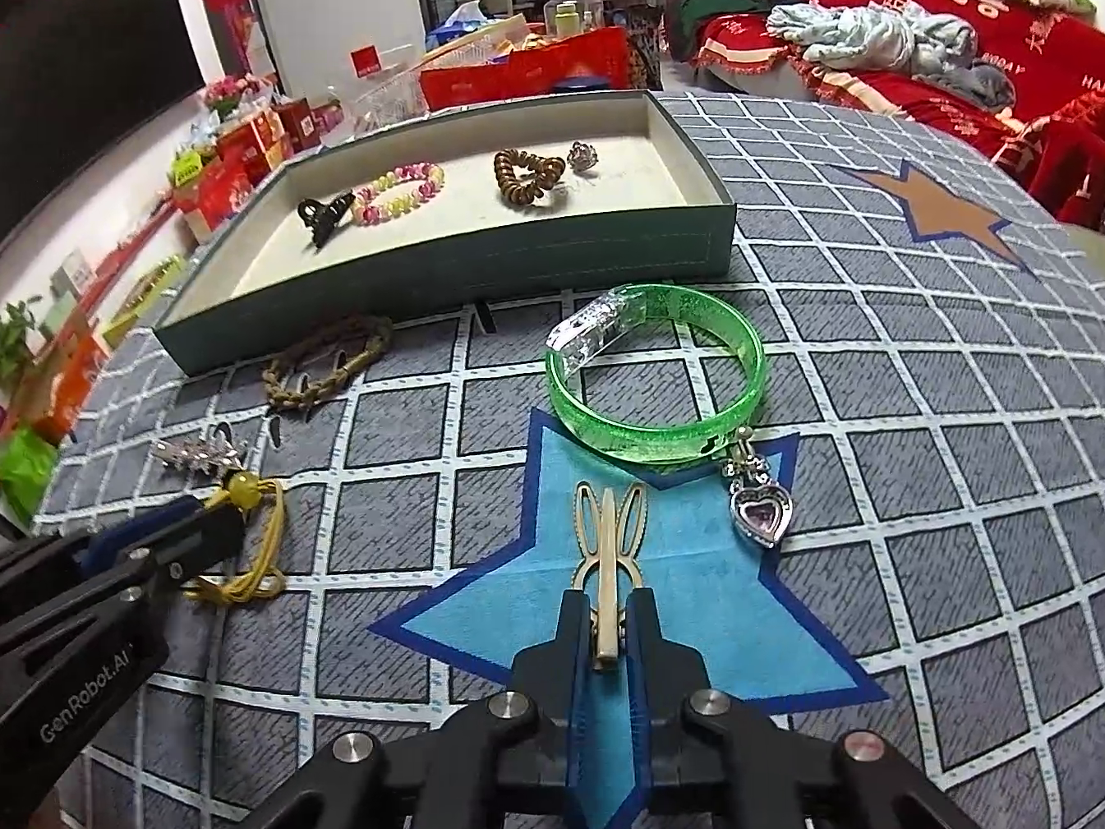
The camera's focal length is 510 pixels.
Q: Suppose the blue star located at 723,599 stays put and the orange star located at 937,213 gets nudged away from it. Seen from the camera, does the orange star located at 937,213 slide left or right?
A: right
Q: Drag the orange star located at 937,213 horizontally toward the nearest side edge of the frame. Which of its sides is at the front, right or left?
A: right
Q: To slide the silver heart pendant toward the centre of the photo, which side of it should you push on, left or right?
A: right
Q: If the silver heart pendant must end up exactly halfway across the photo, which way does it travel, left or right?
A: left
Q: Which of the orange star located at 937,213 or the silver heart pendant has the larger y coordinate if y increases downward in the image?
A: the silver heart pendant
